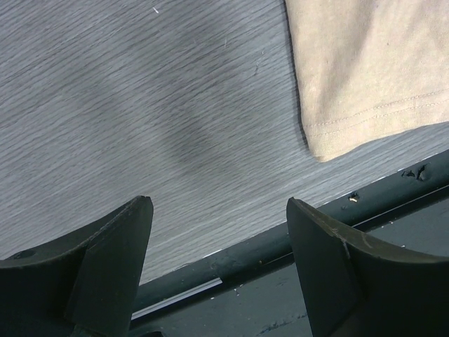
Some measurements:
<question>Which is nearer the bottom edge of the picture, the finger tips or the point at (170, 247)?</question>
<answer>The point at (170, 247).</answer>
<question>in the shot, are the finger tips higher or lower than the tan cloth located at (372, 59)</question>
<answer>Lower.</answer>
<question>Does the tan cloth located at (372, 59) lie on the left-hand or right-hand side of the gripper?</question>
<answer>Right.</answer>
